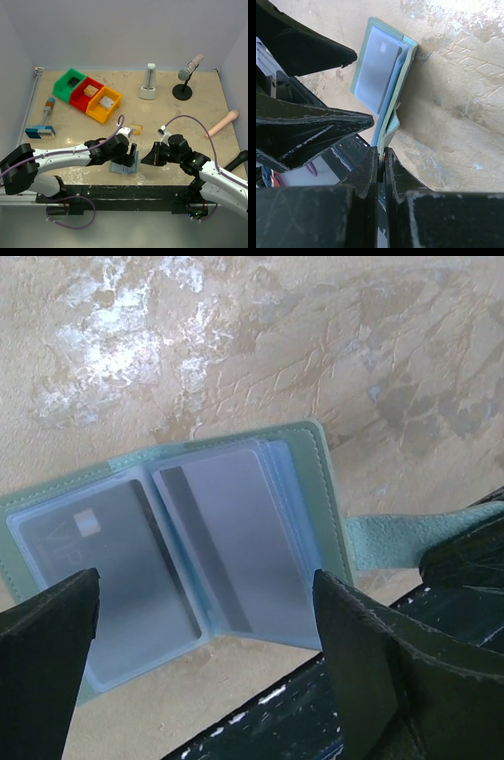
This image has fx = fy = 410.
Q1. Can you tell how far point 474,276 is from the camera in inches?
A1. approx. 8.9 inches

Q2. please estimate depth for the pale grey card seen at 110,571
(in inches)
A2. approx. 7.2 inches

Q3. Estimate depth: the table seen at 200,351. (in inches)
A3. approx. 7.1 inches

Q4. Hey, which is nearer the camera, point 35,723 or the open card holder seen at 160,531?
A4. point 35,723

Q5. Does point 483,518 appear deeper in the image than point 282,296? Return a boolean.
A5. false

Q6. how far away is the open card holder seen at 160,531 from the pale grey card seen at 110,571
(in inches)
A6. approx. 1.1 inches

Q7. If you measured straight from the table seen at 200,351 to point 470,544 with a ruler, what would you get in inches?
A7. approx. 5.2 inches

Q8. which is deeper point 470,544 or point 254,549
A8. point 254,549

